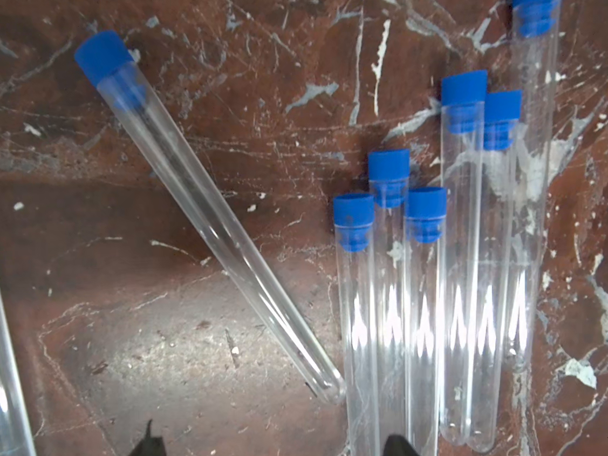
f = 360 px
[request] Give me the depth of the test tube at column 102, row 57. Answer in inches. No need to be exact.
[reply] The z-distance from the camera to the test tube at column 102, row 57 is 4 inches.
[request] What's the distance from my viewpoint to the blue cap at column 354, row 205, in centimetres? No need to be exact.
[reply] The blue cap at column 354, row 205 lies at roughly 14 centimetres from the camera.
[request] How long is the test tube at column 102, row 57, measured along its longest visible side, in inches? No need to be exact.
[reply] The length of the test tube at column 102, row 57 is about 6 inches.
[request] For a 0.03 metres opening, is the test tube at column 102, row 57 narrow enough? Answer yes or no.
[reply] yes
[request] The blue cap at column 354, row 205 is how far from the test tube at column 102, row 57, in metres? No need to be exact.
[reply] The test tube at column 102, row 57 and the blue cap at column 354, row 205 sit about 0.10 metres from each other.
